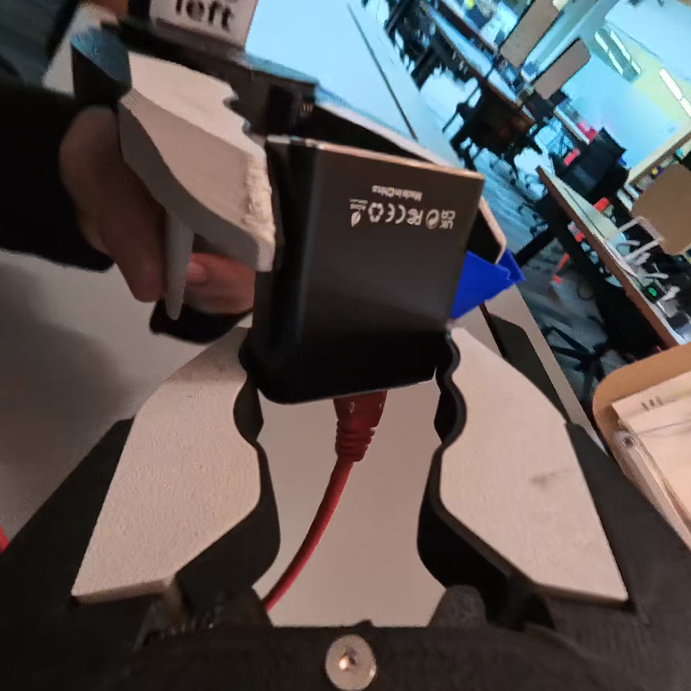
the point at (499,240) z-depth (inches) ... 4.6
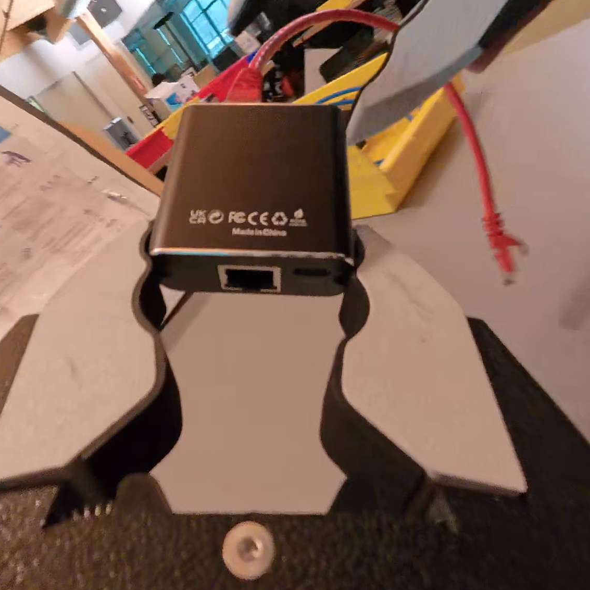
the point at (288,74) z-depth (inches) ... 162.8
